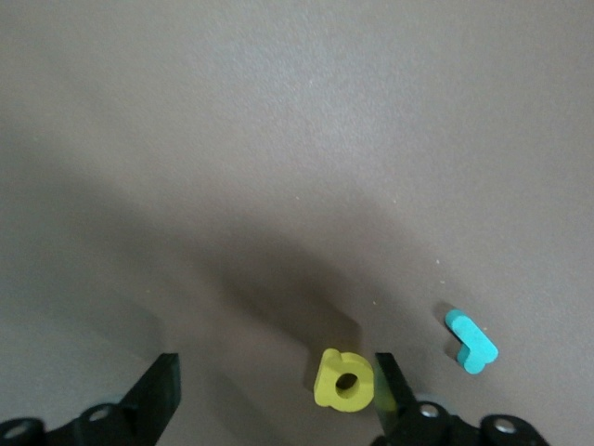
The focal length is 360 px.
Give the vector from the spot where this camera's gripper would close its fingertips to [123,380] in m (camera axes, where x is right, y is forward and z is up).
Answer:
(-0.071, 0.000, -0.008)

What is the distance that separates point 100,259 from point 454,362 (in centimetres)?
16.2

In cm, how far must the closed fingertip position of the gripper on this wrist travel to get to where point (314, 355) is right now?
1.8

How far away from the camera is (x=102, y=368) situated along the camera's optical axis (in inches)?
6.45

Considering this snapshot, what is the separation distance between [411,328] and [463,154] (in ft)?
0.250

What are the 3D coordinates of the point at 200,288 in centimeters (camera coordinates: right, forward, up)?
(-4.3, 15.7, -2.7)

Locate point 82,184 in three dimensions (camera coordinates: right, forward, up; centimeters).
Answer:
(-9.3, 15.2, 1.8)

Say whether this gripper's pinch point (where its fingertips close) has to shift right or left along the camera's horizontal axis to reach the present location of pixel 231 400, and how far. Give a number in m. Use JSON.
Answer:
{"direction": "left", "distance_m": 0.021}

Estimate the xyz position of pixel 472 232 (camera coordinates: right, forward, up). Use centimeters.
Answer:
(7.2, 14.9, -0.2)

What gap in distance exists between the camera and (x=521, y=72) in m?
0.140

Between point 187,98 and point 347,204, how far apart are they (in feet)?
0.256

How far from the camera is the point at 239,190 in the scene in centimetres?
15.0

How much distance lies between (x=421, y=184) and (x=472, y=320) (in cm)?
6.3

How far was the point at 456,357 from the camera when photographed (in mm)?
157

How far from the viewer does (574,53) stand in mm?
138

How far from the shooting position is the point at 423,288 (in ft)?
0.503

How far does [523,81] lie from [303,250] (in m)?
0.110

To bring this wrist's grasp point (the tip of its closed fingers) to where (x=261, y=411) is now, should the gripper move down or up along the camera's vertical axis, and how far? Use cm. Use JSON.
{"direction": "down", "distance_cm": 2.2}

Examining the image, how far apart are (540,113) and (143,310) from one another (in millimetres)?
185

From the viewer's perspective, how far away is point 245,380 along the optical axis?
0.162 metres

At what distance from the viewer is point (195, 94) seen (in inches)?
5.72

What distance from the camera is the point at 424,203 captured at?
0.486ft
